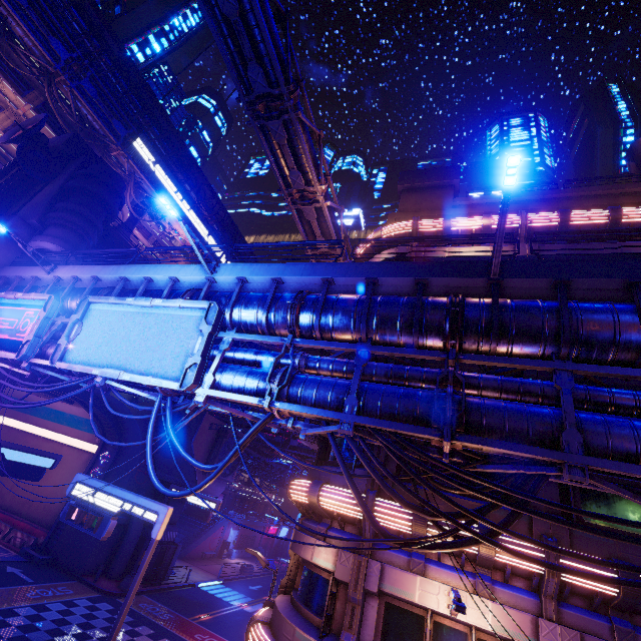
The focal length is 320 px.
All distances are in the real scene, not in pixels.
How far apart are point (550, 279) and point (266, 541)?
210 ft

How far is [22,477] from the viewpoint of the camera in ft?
61.9

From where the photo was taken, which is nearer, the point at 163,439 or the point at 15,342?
the point at 15,342

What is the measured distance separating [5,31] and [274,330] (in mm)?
45692

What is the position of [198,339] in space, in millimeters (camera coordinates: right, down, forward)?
(-4037, 615, 10633)

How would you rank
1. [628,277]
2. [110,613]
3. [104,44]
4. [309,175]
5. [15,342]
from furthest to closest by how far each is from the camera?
[104,44]
[110,613]
[309,175]
[15,342]
[628,277]

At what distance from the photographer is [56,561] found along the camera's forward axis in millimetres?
24906

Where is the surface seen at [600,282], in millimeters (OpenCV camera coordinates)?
(7022, -942, 8039)

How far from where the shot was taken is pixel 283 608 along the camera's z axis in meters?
11.1

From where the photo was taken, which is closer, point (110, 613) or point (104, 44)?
point (110, 613)

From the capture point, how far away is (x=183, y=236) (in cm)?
5159

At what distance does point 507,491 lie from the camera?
7.22 meters

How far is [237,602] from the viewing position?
95.3ft

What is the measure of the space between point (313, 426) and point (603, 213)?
1554 centimetres

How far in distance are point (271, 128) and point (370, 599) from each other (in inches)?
770

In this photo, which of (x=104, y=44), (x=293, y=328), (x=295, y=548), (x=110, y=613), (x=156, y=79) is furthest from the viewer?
(x=156, y=79)

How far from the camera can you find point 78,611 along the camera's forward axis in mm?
19312

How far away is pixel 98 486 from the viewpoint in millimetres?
13031

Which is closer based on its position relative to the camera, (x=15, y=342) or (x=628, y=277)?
(x=628, y=277)

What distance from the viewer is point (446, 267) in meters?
9.49

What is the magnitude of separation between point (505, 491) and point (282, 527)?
62689mm

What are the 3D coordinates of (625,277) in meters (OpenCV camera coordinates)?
(7.39, -1.03, 7.77)

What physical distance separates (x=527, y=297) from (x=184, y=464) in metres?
29.5
